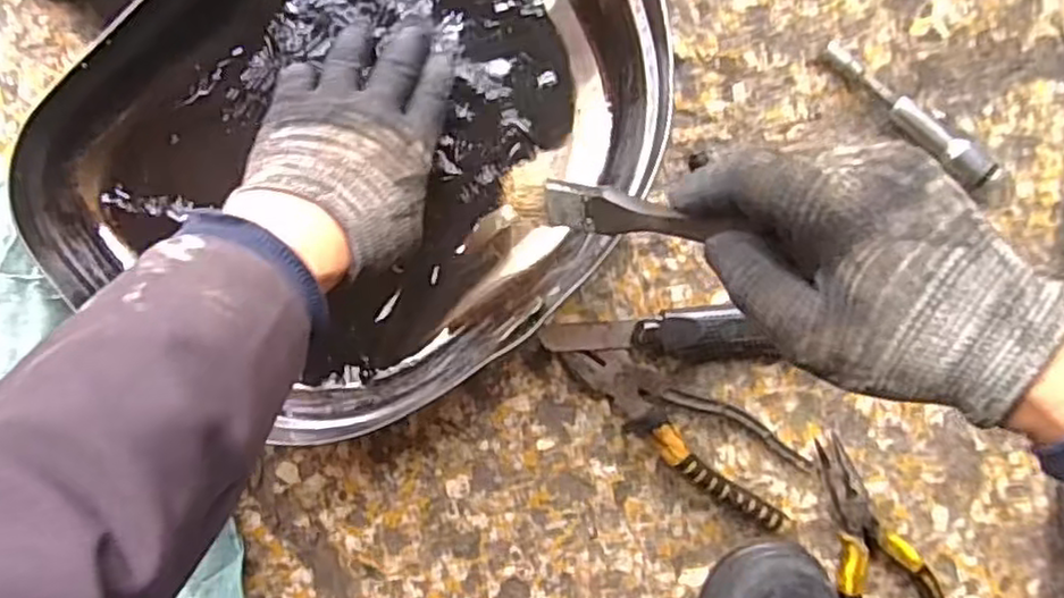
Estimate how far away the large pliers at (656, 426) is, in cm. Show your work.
Edge pixels: (555, 351), (788, 525)
Actual span across the line of sight ~ 18.6 cm
Apparent span = sqrt((788 - 555)**2 + (525 - 351)**2) = 291 px
Focal length ~ 770 px
Distance from the camera = focal length * actual span / apparent span = 770 * 18.6 / 291 = 49.2 cm
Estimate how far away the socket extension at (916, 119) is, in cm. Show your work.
Edge pixels: (825, 46), (992, 183)
Actual span across the line of sight ~ 13.1 cm
Apparent span = sqrt((992 - 825)**2 + (183 - 46)**2) = 216 px
Distance from the camera = focal length * actual span / apparent span = 770 * 13.1 / 216 = 46.7 cm
